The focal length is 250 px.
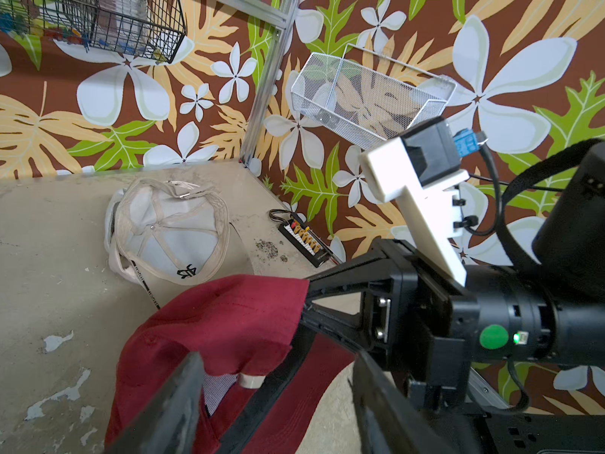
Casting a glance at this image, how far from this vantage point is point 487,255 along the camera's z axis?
1.761ft

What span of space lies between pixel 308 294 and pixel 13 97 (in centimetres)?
59.7

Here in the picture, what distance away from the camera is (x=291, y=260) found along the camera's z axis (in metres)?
0.60

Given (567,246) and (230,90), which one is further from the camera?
(230,90)

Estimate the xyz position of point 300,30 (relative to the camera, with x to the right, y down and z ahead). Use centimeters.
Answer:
(-1.0, -48.5, 66.8)

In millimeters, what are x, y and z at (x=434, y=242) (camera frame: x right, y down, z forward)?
(76, 9, 156)

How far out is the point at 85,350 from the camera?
31.1 centimetres

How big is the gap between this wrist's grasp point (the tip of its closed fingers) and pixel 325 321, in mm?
89

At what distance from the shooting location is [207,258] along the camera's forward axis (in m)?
0.44

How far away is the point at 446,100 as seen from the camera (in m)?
0.51

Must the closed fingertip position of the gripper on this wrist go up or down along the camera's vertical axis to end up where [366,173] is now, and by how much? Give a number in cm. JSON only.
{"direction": "up", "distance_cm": 8.2}

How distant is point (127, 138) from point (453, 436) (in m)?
0.77

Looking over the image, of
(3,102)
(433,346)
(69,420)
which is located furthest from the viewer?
(3,102)

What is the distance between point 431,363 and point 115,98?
0.67 m

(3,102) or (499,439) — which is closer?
(499,439)

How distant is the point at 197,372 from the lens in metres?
0.08

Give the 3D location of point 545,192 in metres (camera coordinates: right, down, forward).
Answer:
(0.400, -0.054, 0.461)

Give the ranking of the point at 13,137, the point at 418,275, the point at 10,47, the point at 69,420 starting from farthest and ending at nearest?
the point at 13,137, the point at 10,47, the point at 69,420, the point at 418,275

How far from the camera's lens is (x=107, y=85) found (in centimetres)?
47.7

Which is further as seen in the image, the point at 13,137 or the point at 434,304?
the point at 13,137

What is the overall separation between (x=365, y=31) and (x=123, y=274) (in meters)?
0.65

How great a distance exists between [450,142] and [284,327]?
0.452 feet

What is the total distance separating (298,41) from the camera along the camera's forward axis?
677 millimetres

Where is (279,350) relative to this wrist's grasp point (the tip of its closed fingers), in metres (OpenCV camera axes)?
(-0.006, 0.023, 0.063)

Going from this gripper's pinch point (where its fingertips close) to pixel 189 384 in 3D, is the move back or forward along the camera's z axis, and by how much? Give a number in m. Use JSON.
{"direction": "back", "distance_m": 0.019}

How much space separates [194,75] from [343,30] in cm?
36.7

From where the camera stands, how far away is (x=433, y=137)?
0.15 m
